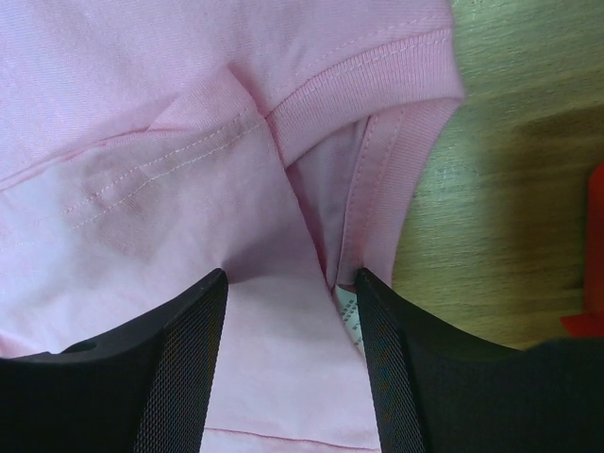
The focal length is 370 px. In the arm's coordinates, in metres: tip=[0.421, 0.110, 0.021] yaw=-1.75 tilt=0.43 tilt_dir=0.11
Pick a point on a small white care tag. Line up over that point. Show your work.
Small white care tag: at (346, 299)
Spot straight below the gripper: (290, 273)
Offset right in the image ≈ 0.023 m
Offset up in the image ≈ -0.011 m
Image right, in the arm's axes = (cos(yaw), sin(yaw)) = (cos(-1.75), sin(-1.75)) = (-0.178, -0.984)
Image up, in the arm's axes = (-sin(yaw), cos(yaw)) = (0.984, -0.178)
Move = offset right · image right + offset up · image up = 0.023 · (-0.178, -0.984) + (-0.011) · (0.984, -0.178) = (-0.015, -0.021) m
New position = tip + move = (0.421, 0.110) + (-0.015, -0.021) = (0.406, 0.089) m
Length of the move = √((-0.015)² + (-0.021)²) = 0.026 m
Lined up before the move (within 0.02 m)? 0.026 ≥ 0.02, so no
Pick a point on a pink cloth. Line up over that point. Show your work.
Pink cloth: at (269, 127)
Spot straight below the gripper: (290, 273)
Offset right in the image ≈ -0.006 m
Offset up in the image ≈ 0.059 m
Image right, in the arm's axes = (cos(yaw), sin(yaw)) = (cos(-1.75), sin(-1.75)) = (-0.178, -0.984)
Image up, in the arm's axes = (-sin(yaw), cos(yaw)) = (0.984, -0.178)
Move = offset right · image right + offset up · image up = -0.006 · (-0.178, -0.984) + 0.059 · (0.984, -0.178) = (0.059, -0.005) m
New position = tip + move = (0.421, 0.110) + (0.059, -0.005) = (0.480, 0.105) m
Length of the move = √(0.059² + (-0.005)²) = 0.059 m
Lined up before the move (within 0.02 m)? 0.059 ≥ 0.02, so no
